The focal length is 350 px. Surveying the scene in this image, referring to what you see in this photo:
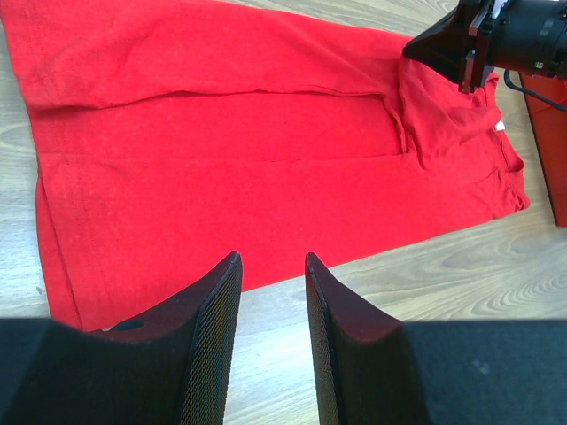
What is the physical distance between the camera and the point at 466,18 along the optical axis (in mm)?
297

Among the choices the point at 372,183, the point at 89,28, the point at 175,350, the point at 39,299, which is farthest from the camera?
the point at 372,183

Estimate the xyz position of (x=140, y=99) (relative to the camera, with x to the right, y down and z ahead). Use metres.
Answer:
(-0.116, -0.094, 0.275)

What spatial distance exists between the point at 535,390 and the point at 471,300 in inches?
18.77

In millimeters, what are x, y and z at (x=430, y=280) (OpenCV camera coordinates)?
(172, 76, 411)

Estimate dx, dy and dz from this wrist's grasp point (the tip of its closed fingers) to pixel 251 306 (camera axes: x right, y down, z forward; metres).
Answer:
(-0.023, 0.058, 0.148)

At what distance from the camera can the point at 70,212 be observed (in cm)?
23.7

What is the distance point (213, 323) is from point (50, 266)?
7.65 inches

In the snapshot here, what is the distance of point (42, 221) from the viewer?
231 millimetres

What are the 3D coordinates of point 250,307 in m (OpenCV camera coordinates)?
(-0.030, 0.078, 0.296)

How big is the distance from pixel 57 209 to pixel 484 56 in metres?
0.367

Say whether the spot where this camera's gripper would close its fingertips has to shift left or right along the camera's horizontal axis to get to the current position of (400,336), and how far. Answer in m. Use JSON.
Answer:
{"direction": "right", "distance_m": 0.018}

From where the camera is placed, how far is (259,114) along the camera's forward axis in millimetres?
331

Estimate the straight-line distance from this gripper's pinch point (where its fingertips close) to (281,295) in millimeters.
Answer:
171

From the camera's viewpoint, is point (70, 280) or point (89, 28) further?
point (89, 28)

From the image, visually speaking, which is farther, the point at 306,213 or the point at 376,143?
the point at 376,143

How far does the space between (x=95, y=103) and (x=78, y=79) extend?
1.9 centimetres

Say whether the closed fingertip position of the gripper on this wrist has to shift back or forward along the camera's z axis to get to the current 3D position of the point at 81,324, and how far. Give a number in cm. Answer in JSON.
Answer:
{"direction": "forward", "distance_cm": 7.8}

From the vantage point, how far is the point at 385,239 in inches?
14.93

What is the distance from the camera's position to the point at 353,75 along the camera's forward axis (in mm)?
392

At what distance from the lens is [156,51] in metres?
0.288

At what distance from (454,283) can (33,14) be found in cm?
48.9

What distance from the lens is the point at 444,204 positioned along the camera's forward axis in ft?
1.422

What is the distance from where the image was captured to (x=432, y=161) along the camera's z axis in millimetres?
431

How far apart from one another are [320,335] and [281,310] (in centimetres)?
23.1

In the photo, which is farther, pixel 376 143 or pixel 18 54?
pixel 376 143

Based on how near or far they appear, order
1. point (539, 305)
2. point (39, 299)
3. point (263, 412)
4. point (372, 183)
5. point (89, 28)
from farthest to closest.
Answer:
point (539, 305), point (372, 183), point (263, 412), point (89, 28), point (39, 299)
